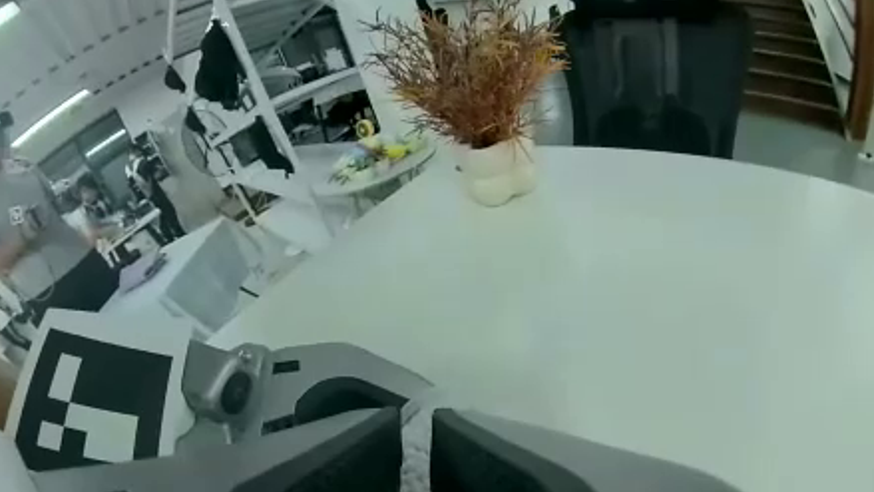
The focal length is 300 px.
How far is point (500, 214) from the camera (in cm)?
37.2
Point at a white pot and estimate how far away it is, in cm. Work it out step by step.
Location: (496, 174)
Edges: (464, 181), (534, 166)
Span in the image = sqrt((534 - 464)^2 + (181 - 166)^2) = 72 px
True span ≈ 9.3 cm
Depth = focal length * true span / span in the image = 300 * 9.3 / 72 = 38.8 cm
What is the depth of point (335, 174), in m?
1.072
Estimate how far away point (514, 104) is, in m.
0.291
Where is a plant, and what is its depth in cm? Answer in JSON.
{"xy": [470, 78], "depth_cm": 27.5}
